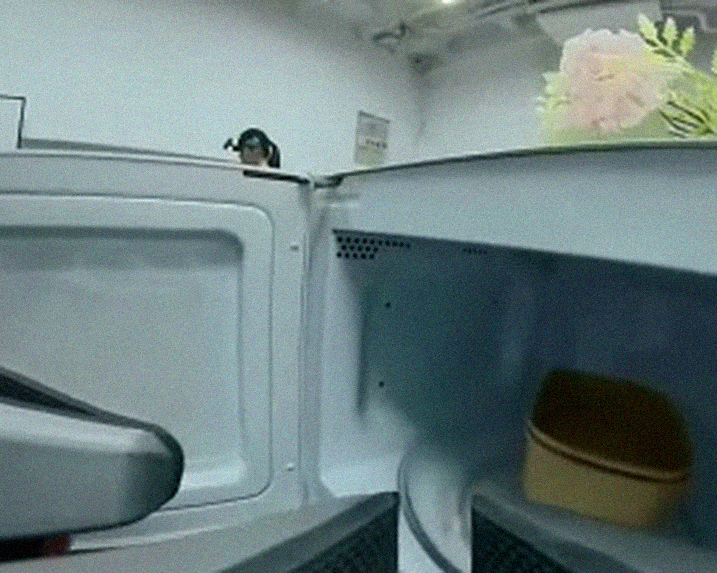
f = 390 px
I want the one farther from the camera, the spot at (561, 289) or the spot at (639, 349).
the spot at (561, 289)
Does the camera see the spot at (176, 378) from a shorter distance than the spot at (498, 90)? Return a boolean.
true
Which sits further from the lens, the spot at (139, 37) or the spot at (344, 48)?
the spot at (344, 48)
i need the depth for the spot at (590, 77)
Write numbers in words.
six inches
